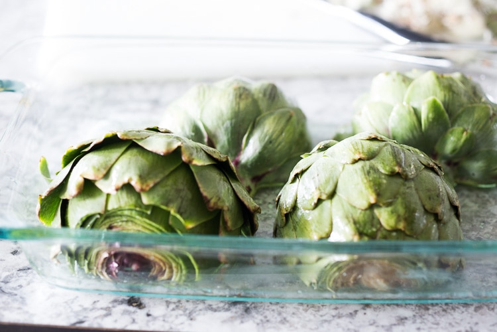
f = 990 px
1. What's farther from the viewpoint: the artichoke @ (144, 199) or the small green leaf @ (433, 123)? Reply in plain English.
I think the small green leaf.
2. I'd like the distance from the camera to the artichoke leaf @ (138, 170). Report lengths in centimetres. Reply in plain English.
I'd estimate 45.0 centimetres.
3. what depth is the point at (231, 215) at
Report lengths in centimetres. Reply in plain English.
46.2 centimetres.
4. Find the depth of the point at (354, 217). Report lengths in centimetres. Reply in plain English.
45.0 centimetres, roughly.
5. The point at (442, 265) closer than 100 centimetres to the lens? True or false?
True
6. quick q: the point at (138, 280) under 30 centimetres from the cam? True or false?
False
